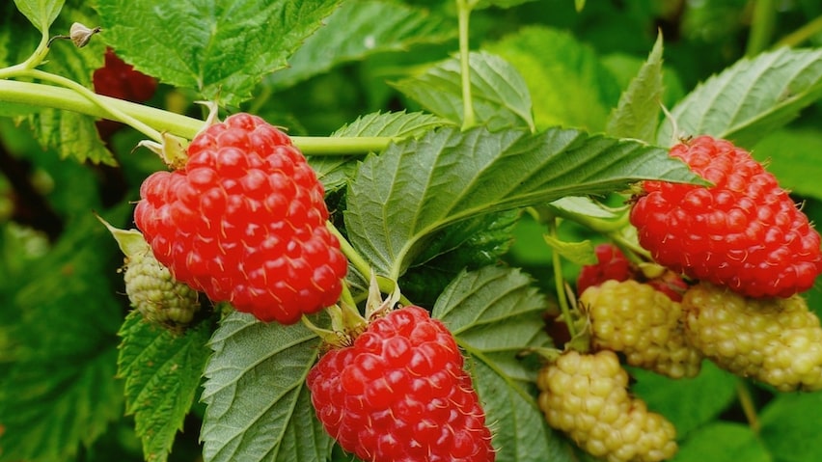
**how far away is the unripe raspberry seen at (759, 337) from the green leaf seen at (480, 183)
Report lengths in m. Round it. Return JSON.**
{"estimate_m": 0.04}

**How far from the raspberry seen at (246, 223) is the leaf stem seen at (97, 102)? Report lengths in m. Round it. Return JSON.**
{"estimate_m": 0.03}

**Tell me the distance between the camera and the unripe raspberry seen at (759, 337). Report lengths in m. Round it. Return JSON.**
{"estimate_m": 0.16}

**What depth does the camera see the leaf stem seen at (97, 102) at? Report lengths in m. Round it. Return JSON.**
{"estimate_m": 0.15}

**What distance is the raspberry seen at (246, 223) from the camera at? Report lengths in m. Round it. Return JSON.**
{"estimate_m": 0.14}

